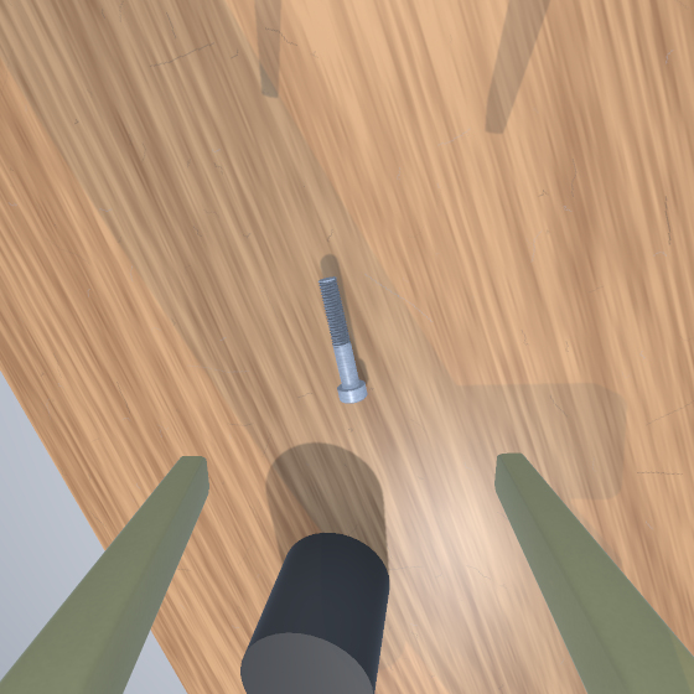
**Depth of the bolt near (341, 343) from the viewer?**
0.212 meters

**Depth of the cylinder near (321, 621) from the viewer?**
0.207 meters

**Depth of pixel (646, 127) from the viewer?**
0.176 meters

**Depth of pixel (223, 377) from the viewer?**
0.240 meters

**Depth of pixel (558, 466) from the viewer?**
0.223 meters

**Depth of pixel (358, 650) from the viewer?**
0.204 meters

